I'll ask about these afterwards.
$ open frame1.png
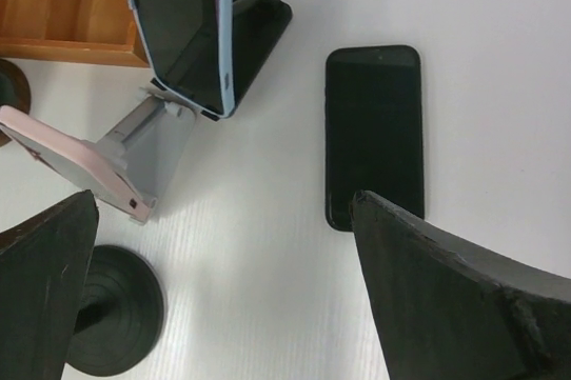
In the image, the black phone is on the right.
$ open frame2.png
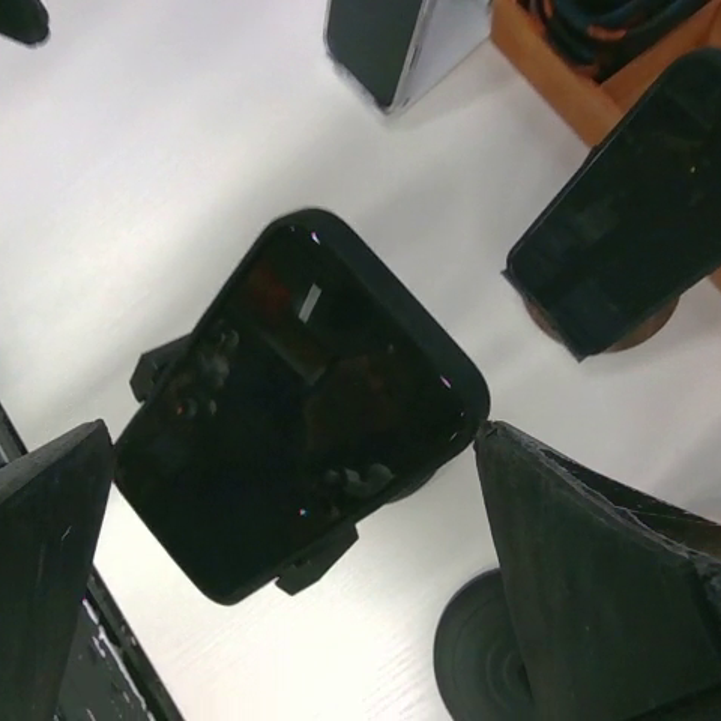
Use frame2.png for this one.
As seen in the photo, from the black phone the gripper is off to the left.
